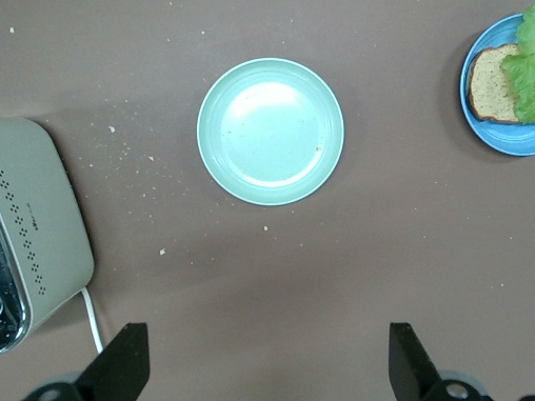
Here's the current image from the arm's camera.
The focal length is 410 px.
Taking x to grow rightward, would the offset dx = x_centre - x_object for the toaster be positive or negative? positive
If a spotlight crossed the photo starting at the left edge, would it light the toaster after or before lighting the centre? before
